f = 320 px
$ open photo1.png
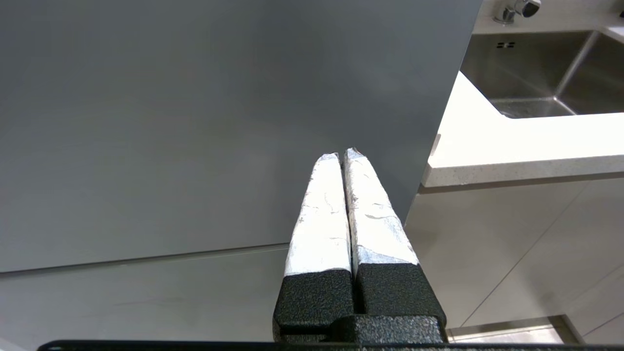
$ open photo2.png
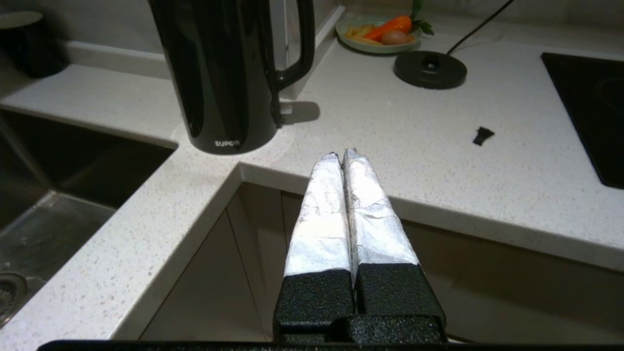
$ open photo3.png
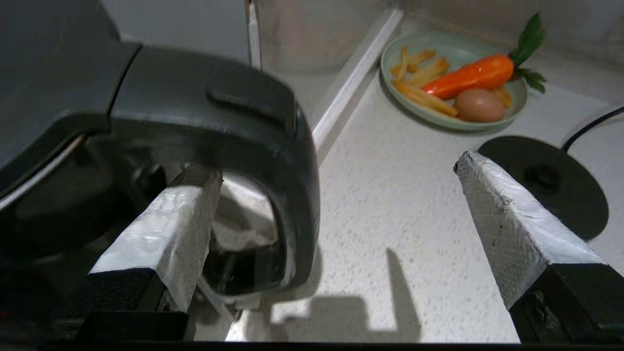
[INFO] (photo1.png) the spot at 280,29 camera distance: 209 millimetres
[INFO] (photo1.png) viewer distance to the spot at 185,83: 223 millimetres
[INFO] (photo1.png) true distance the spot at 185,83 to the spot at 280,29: 77 millimetres
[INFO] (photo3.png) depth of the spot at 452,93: 411 millimetres
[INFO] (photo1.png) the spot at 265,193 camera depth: 312 millimetres
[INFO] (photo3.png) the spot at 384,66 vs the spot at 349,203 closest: the spot at 349,203
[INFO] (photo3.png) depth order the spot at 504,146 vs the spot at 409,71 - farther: the spot at 409,71
